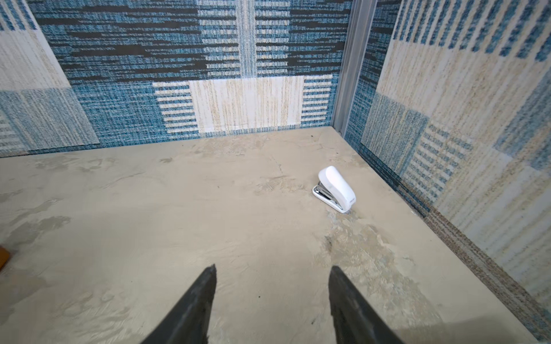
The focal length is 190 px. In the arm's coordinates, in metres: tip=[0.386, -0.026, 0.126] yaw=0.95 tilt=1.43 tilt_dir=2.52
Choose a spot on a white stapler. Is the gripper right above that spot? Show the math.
White stapler: pixel (335, 189)
Where the gripper would land: below the picture
Offset right in the picture: about 0.088 m
Offset up in the picture: about 0.153 m
Picture right, in the arm's axes = (cos(yaw), sin(yaw)) = (cos(0.95), sin(0.95)) = (0.582, 0.813)
Picture up, in the arm's axes = (-sin(yaw), cos(yaw)) = (-0.813, 0.582)
Move = offset right * picture right + offset up * picture up = 0.088 * (0.582, 0.813) + 0.153 * (-0.813, 0.582) = (-0.073, 0.161) m
Goal = tip + move = (0.386, -0.026) + (-0.073, 0.161) = (0.313, 0.135) m
Distance to move = sqrt((-0.073)^2 + 0.161^2) = 0.177 m
Lined up (within 0.02 m)? 0.177 >= 0.02, so no
